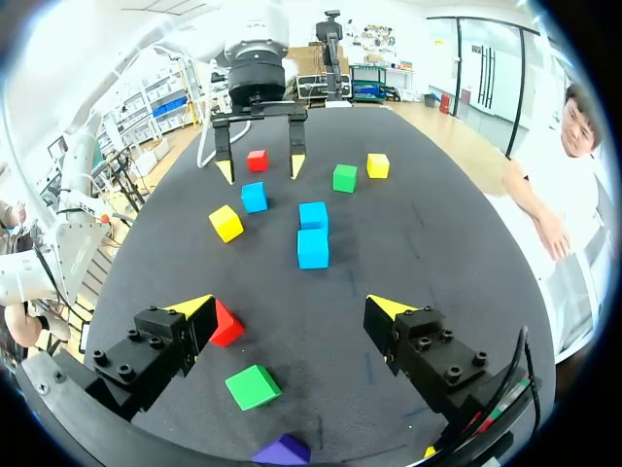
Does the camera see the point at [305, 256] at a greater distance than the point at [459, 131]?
No.
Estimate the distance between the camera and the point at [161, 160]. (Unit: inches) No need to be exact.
Approx. 101 inches.
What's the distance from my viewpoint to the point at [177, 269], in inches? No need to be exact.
Approx. 9 inches.
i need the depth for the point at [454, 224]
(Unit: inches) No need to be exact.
Approx. 9 inches.
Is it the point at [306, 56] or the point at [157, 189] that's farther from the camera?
The point at [306, 56].
